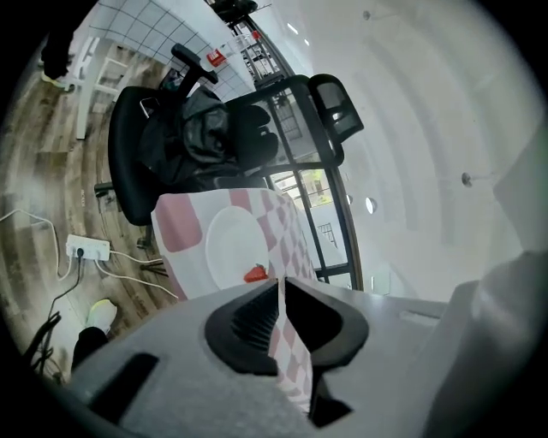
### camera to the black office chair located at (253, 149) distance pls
About 58.3 cm

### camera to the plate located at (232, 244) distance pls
About 21.4 cm

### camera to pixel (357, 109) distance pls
About 329.9 cm

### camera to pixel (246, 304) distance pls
About 6.8 cm

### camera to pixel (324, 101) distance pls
About 49.8 cm

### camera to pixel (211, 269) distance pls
About 16.2 cm

